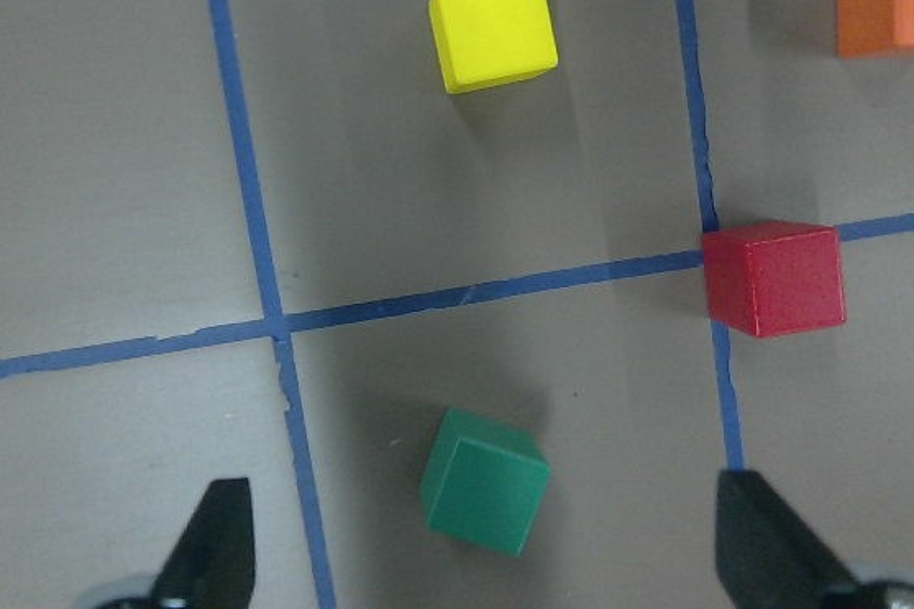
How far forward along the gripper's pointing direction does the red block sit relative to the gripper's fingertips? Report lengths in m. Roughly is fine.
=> 0.22
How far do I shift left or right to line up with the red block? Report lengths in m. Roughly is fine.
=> right by 0.16
